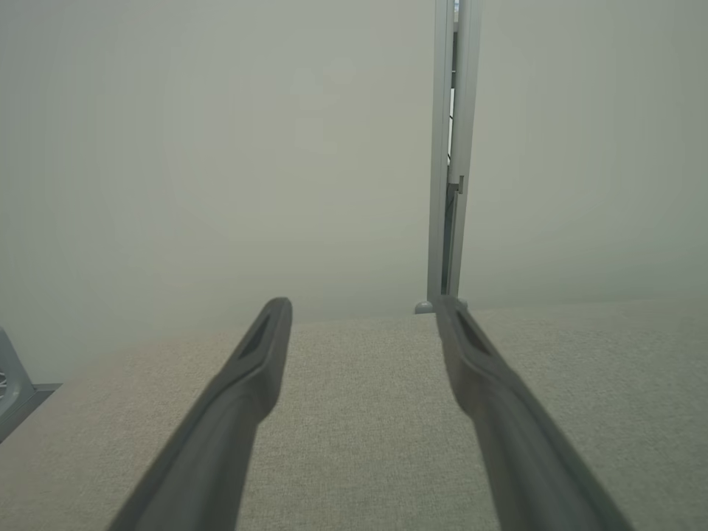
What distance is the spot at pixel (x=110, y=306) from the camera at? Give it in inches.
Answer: About 30.7 in
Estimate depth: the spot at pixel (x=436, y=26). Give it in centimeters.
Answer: About 59.5 cm
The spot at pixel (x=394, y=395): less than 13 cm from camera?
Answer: No
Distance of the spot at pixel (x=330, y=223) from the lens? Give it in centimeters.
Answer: About 71.3 cm
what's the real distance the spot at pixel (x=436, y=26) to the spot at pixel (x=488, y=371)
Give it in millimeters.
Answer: About 674 mm
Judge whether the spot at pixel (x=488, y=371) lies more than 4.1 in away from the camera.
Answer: No
